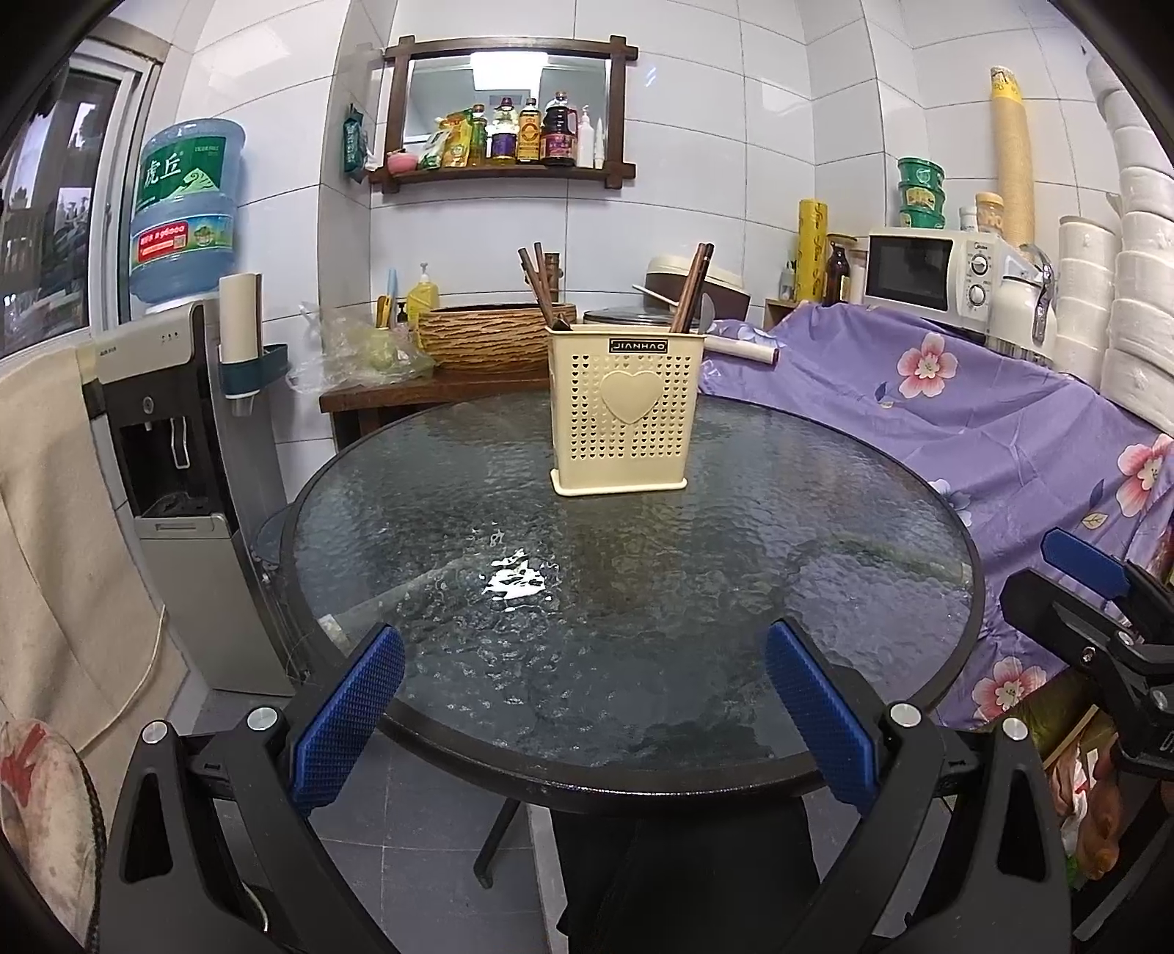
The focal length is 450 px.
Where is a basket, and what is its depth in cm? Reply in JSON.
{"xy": [621, 382], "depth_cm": 39.0}
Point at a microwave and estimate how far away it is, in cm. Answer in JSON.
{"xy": [943, 276], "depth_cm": 71.7}
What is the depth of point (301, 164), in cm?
63.6
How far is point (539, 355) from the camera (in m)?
0.954
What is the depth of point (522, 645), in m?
0.260
